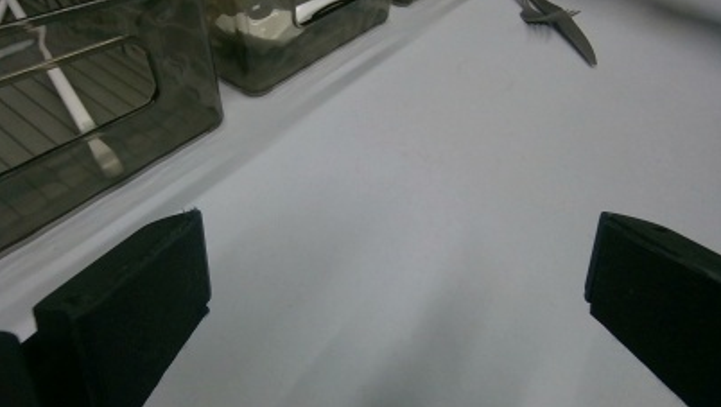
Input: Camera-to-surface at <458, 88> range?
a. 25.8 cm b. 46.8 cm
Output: a. 25.8 cm
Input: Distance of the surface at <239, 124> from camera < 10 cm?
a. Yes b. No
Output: b. No
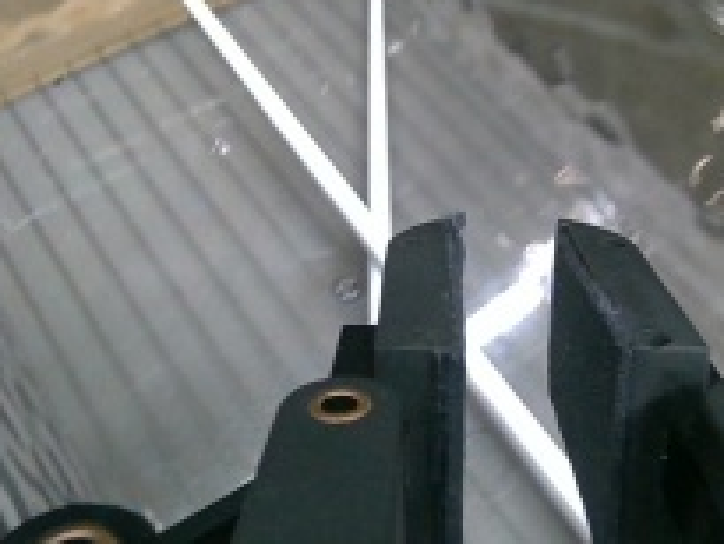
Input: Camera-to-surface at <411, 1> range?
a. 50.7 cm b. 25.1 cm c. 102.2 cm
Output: b. 25.1 cm
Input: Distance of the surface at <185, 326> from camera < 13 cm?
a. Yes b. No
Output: b. No
